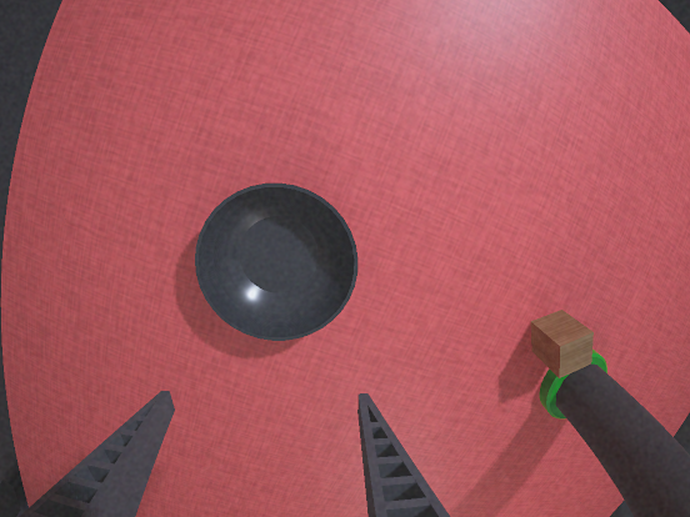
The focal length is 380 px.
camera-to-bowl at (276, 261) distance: 12.3 in
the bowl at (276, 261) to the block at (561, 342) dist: 10.4 in
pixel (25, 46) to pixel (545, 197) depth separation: 15.3 in
